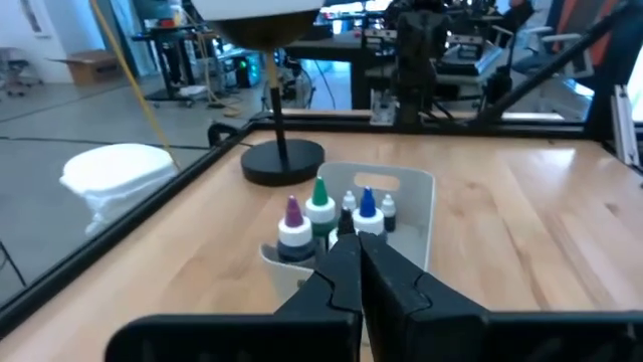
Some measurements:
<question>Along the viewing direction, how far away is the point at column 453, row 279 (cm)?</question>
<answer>approx. 34.0 cm</answer>
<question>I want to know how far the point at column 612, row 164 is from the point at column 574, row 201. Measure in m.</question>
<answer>approx. 0.172 m</answer>
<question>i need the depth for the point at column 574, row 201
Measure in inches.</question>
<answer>approx. 17.9 in</answer>
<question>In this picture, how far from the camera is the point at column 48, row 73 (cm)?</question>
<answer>approx. 488.3 cm</answer>
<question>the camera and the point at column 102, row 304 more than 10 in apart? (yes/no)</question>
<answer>yes</answer>
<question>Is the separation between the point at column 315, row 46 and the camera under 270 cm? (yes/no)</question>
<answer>yes</answer>
